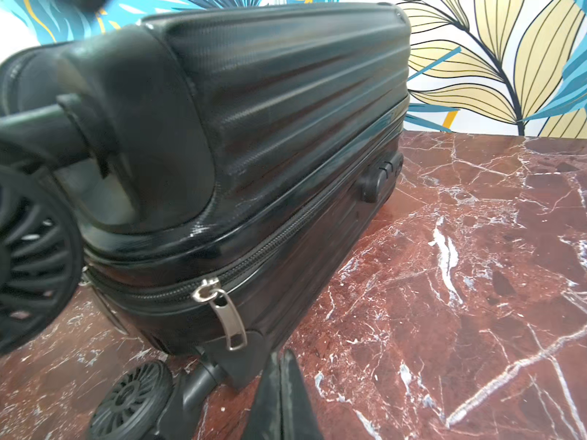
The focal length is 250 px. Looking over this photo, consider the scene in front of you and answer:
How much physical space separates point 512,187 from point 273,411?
1.405 ft

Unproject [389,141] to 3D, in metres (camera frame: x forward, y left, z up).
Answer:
(0.282, -0.106, 0.082)

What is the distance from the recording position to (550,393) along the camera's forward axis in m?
0.17

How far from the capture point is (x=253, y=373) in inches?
6.59

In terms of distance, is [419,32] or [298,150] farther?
[419,32]

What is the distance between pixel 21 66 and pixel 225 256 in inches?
4.55

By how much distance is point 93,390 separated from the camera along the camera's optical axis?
20.7cm

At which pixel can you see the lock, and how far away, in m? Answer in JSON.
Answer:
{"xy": [378, 179], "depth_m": 0.261}

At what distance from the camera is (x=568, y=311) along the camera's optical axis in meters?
0.21

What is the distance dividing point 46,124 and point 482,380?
27.2 centimetres

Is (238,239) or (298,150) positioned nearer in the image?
(238,239)

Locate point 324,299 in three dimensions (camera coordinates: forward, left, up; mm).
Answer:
(250, -31, -74)

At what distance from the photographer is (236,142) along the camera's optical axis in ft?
0.37

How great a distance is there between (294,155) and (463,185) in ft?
1.11

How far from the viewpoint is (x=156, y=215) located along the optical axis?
0.10m

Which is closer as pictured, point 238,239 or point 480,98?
point 238,239

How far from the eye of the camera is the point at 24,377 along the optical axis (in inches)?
8.89

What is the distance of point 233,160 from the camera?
11.4cm
